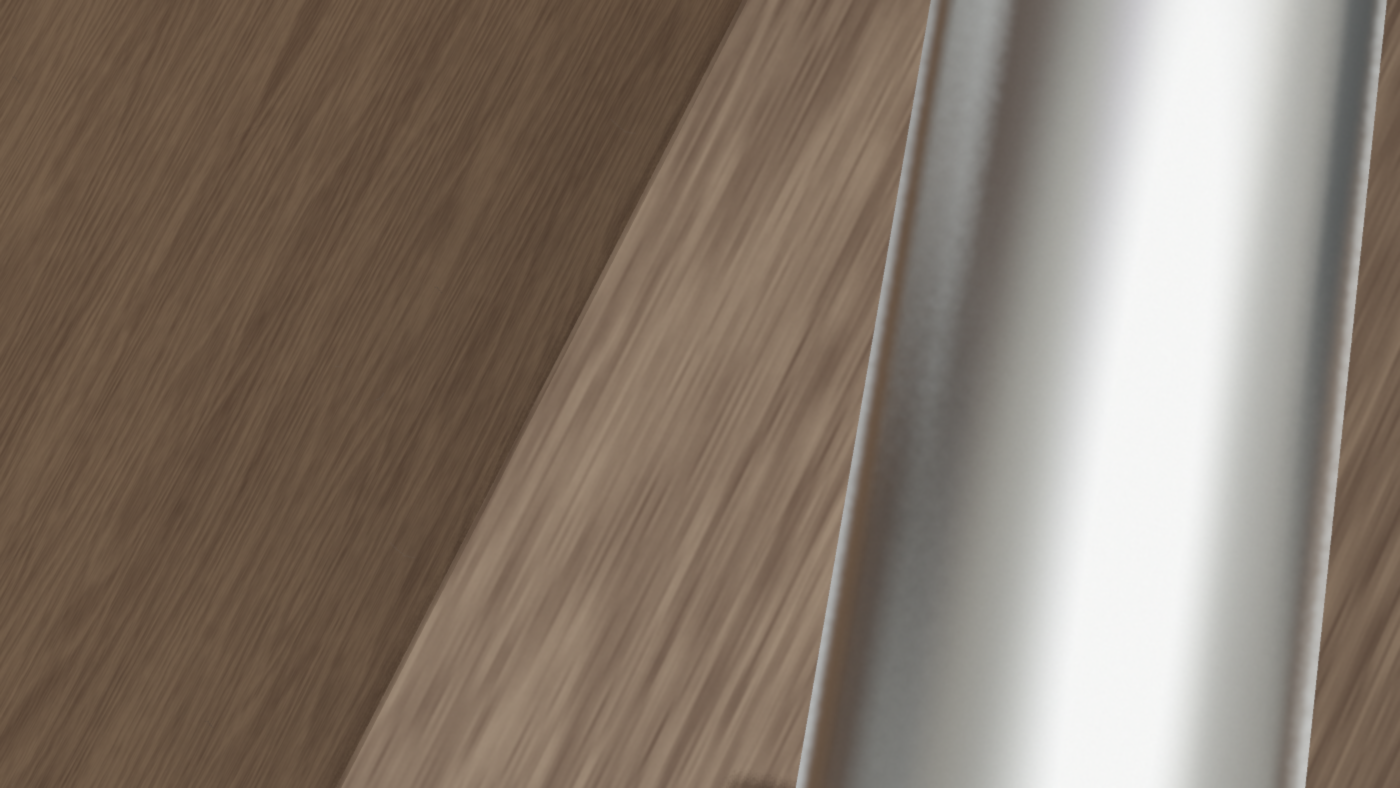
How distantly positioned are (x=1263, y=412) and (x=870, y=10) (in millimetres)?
530

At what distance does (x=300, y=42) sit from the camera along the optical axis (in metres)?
1.544

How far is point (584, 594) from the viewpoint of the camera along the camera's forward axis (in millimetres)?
754

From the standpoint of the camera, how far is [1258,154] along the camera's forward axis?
0.933ft

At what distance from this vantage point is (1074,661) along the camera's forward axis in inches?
10.34

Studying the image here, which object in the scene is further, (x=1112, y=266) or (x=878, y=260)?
(x=878, y=260)

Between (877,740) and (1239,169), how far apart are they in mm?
90

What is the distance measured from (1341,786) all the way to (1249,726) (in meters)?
0.517

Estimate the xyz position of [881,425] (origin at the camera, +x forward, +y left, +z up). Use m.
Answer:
(0.293, -0.025, -0.004)

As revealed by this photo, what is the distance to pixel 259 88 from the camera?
5.047ft

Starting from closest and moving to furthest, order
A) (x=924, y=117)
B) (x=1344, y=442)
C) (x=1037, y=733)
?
(x=1037, y=733)
(x=924, y=117)
(x=1344, y=442)

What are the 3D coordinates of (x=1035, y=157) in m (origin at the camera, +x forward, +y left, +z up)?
(0.287, -0.045, 0.032)

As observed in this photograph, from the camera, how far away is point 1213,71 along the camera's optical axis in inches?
11.25

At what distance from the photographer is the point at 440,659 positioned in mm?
750

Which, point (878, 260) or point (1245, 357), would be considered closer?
point (1245, 357)

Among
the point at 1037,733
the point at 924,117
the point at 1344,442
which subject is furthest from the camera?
the point at 1344,442

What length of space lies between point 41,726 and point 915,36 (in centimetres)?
94.4

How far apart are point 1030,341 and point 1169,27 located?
0.048 meters

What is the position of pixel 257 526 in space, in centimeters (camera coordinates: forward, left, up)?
(149.4, 31.2, -9.3)

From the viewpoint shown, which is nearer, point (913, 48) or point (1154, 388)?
point (1154, 388)

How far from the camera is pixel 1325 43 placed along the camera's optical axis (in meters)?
0.294

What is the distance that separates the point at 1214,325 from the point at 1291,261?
0.056 ft

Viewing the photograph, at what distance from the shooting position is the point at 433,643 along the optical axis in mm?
751
